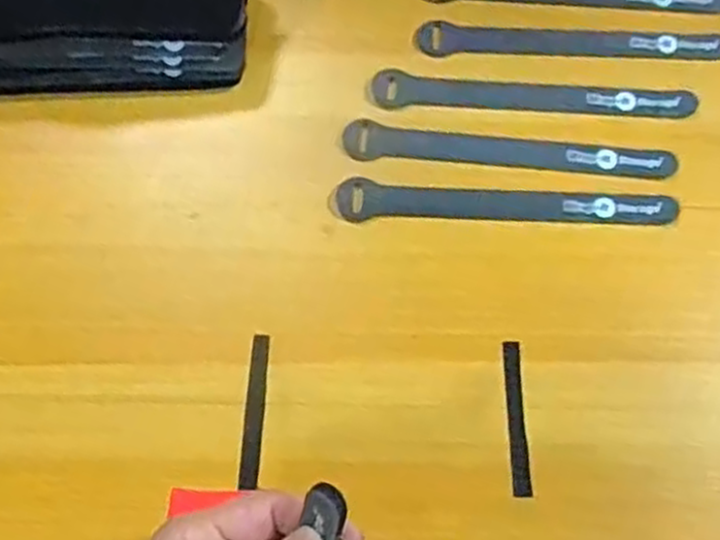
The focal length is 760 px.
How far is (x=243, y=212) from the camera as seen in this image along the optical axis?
0.448 m

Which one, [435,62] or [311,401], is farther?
[435,62]

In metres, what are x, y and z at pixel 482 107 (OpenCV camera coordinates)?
(0.077, -0.101, 0.476)

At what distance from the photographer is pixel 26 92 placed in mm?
476

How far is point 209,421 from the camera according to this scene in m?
0.403

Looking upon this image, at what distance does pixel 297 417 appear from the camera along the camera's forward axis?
40.3 centimetres

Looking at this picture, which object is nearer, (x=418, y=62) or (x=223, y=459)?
(x=223, y=459)

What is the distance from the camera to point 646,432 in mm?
399

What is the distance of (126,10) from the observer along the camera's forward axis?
18.37 inches

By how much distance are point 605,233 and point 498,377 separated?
4.21 inches

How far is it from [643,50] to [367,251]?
0.224m

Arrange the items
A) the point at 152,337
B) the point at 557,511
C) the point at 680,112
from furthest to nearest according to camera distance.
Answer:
the point at 680,112
the point at 152,337
the point at 557,511

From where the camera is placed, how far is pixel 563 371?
16.11 inches

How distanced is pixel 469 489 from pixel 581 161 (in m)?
0.207

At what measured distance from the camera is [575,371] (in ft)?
1.343

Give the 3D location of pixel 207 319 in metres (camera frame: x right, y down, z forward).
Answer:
(-0.086, 0.028, 0.426)

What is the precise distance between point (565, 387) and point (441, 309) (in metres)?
0.080

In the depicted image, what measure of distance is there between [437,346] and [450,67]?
18.5cm

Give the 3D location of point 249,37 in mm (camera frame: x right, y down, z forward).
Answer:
(-70, -147, 494)

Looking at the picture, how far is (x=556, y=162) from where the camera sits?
1.503 ft

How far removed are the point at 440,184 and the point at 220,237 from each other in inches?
5.26

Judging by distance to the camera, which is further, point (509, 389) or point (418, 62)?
point (418, 62)

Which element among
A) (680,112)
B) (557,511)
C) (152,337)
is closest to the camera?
(557,511)
